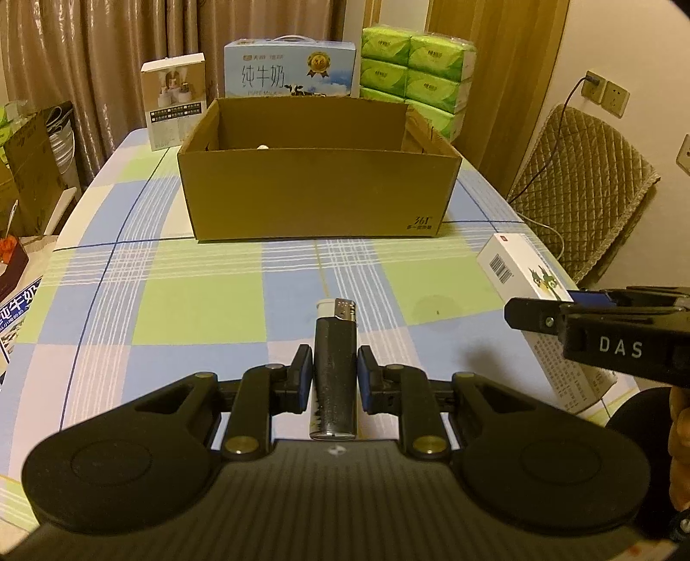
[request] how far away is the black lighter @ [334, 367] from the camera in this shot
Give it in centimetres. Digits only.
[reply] 15.1
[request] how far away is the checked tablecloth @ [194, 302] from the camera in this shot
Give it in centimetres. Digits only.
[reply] 33.3
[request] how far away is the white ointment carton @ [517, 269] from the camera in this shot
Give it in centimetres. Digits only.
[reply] 17.6
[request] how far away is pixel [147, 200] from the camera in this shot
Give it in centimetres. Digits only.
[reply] 45.5
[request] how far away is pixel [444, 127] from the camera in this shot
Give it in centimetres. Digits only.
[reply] 67.0
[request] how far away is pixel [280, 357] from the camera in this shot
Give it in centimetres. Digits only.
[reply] 29.8
